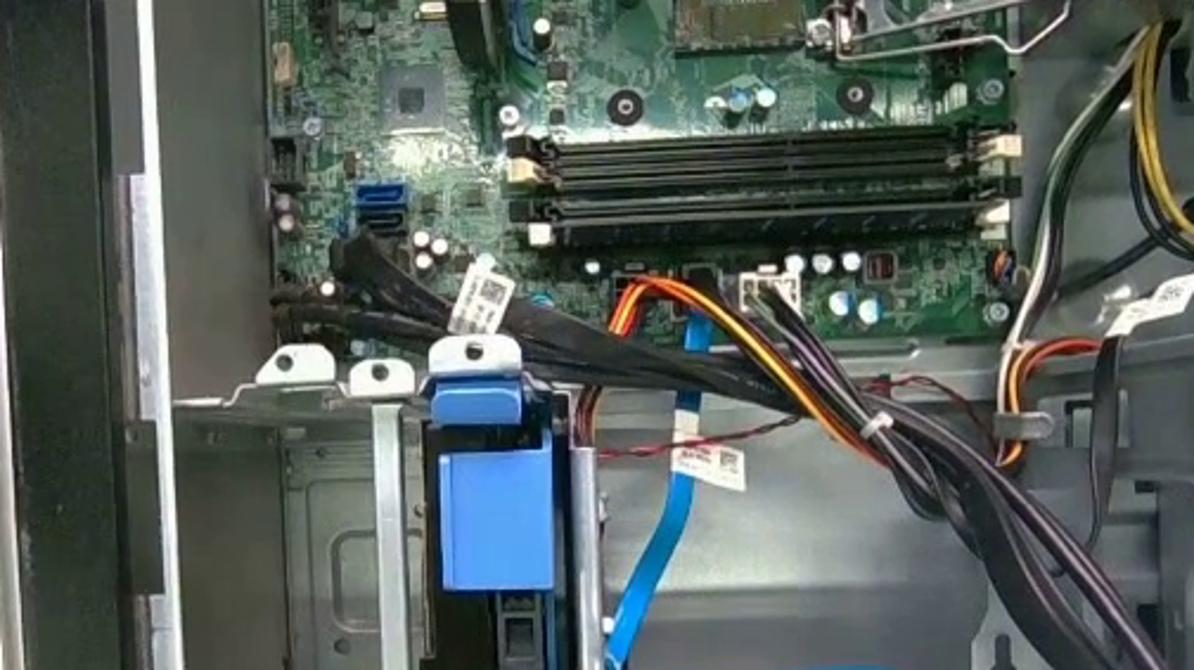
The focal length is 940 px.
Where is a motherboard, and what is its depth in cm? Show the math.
Location: (576, 93)
Opposite edges: (271, 118), (1010, 118)
Size in pixels = 1010 - 271 = 739 px
Physical size ≈ 24.6 cm
Depth = focal length * physical size / size in pixels = 940 * 24.6 / 739 = 31.3 cm
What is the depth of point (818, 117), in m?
0.310
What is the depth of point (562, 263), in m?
0.313
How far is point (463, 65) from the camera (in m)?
0.316
